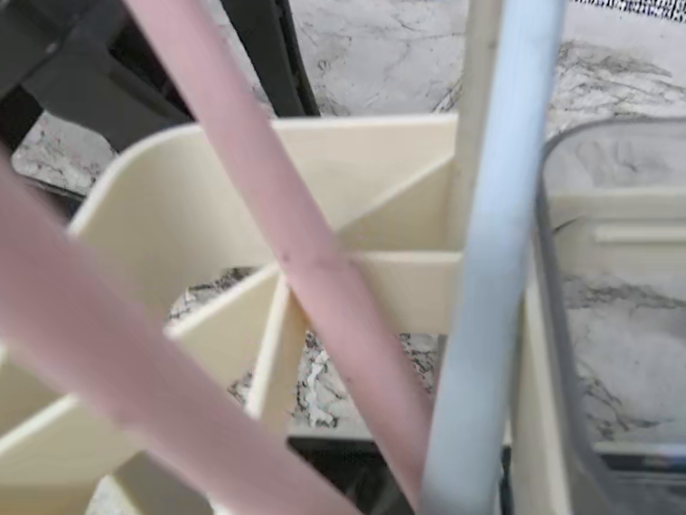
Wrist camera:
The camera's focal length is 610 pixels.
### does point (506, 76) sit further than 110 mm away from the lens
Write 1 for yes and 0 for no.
0

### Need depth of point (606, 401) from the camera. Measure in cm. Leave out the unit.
20.2

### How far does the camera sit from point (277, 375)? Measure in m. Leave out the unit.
0.082

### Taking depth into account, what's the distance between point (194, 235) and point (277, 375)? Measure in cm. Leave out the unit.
3.8

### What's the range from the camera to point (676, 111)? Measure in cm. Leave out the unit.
33.5

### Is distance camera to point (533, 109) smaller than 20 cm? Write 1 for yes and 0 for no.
1

